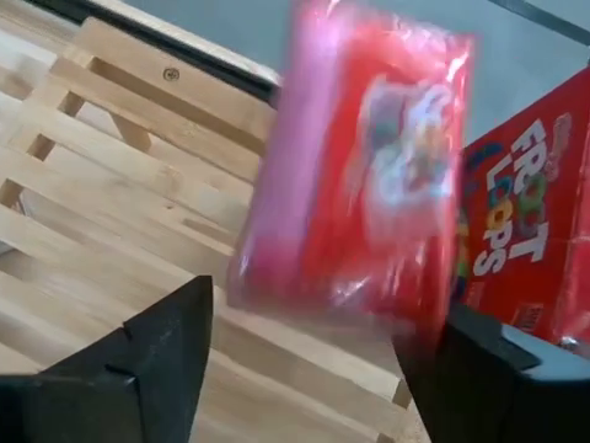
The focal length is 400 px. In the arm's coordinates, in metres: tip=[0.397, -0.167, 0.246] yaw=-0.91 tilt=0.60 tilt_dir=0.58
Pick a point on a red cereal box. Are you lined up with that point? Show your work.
Red cereal box: at (357, 185)
Spot straight below the gripper: (304, 289)
Error right in the picture ≈ 0.006 m
Error up in the picture ≈ 0.017 m
Picture right, in the arm's axes = (cos(yaw), sin(yaw)) = (cos(-0.91), sin(-0.91)) = (0.614, -0.790)
Picture up, in the arm's axes = (-sin(yaw), cos(yaw)) = (0.790, 0.614)
Move = error right × picture right + error up × picture up = 0.006 × (0.614, -0.790) + 0.017 × (0.790, 0.614) = (0.017, 0.006) m
Goal = tip + move = (0.397, -0.167) + (0.017, 0.006) = (0.414, -0.161) m
Distance to move = √(0.017² + 0.006²) = 0.018 m
Lined up (within 0.02 m)? 0.018 < 0.02, so yes
